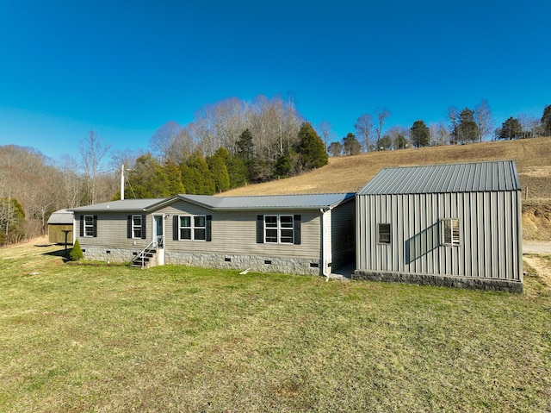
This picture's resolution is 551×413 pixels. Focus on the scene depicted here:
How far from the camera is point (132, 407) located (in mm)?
4195

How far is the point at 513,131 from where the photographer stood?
178 ft

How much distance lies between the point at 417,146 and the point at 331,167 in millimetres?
22882

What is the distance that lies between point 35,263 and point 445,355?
1890cm

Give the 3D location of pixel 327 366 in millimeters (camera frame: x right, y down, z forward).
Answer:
(849, 2596, 5199)

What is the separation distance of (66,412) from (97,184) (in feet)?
132

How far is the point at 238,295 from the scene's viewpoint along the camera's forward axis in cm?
962

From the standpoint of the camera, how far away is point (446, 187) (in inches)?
400

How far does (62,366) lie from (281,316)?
439 centimetres

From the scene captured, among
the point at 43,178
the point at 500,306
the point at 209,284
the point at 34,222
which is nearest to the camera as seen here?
the point at 500,306

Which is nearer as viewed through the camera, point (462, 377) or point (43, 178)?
point (462, 377)

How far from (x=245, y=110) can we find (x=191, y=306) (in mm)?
47074

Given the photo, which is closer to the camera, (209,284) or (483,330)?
(483,330)

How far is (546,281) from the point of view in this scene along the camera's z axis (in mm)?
10555

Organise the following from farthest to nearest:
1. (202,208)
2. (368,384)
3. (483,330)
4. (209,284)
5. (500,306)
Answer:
(202,208), (209,284), (500,306), (483,330), (368,384)

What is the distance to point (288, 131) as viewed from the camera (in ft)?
156

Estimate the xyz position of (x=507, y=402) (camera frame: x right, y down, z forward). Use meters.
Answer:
(3.05, 2.57, 4.19)

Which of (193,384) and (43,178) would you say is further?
(43,178)

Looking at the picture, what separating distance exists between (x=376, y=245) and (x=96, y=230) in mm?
14600

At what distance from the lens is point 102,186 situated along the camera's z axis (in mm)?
39938

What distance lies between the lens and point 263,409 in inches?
162

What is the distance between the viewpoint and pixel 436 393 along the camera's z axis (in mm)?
4383

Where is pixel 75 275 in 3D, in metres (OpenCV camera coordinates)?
(-8.30, 2.86, 13.23)
